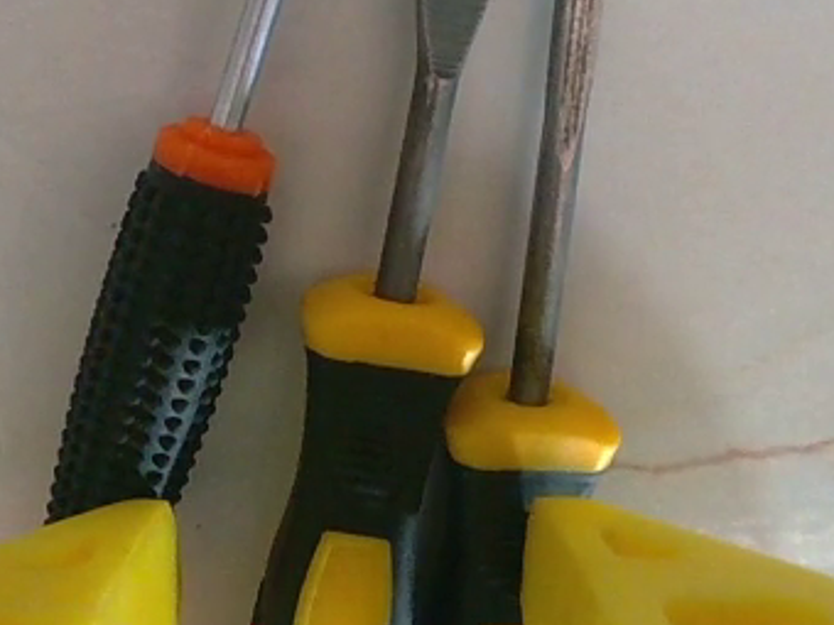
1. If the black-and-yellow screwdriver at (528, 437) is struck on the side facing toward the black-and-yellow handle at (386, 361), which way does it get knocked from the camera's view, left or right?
right
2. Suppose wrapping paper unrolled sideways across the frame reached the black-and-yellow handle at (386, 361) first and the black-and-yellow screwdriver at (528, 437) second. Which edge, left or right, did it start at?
left
